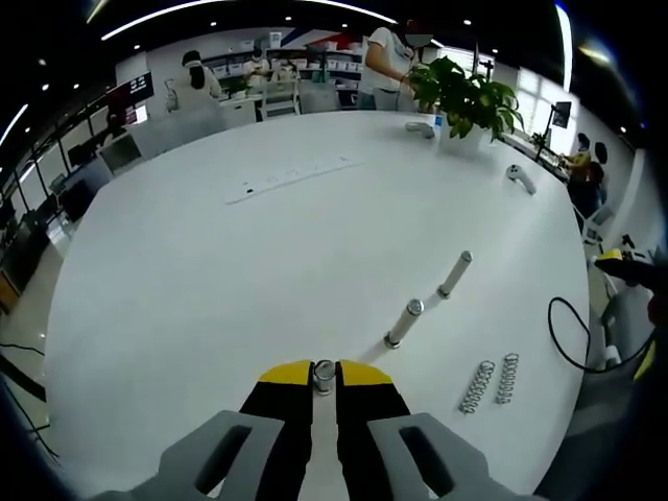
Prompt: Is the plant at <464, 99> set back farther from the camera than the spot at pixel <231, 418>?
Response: Yes

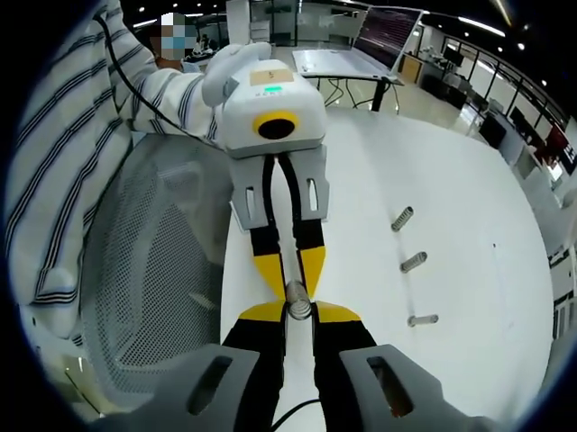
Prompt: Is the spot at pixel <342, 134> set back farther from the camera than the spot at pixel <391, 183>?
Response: Yes

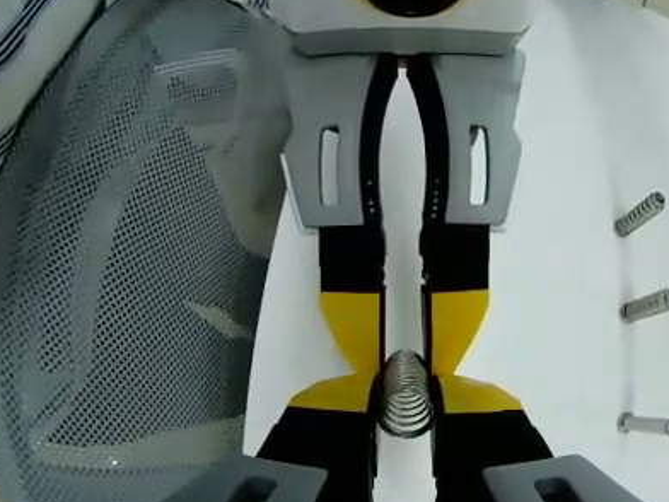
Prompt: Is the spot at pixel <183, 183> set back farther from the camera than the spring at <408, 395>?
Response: Yes

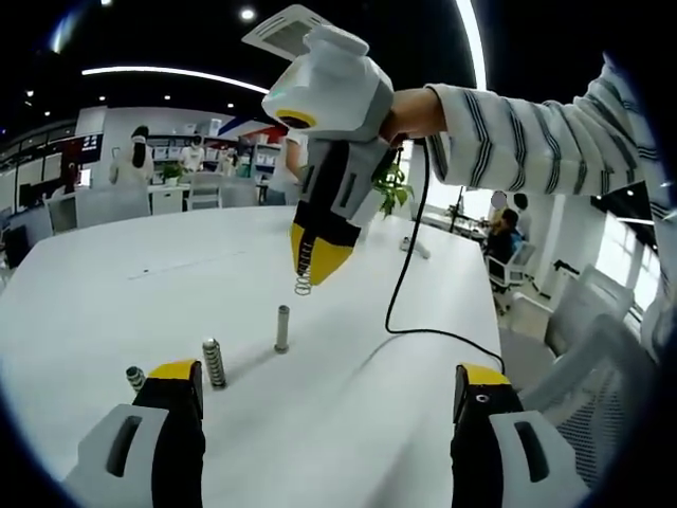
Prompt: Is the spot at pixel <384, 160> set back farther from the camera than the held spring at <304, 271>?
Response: No

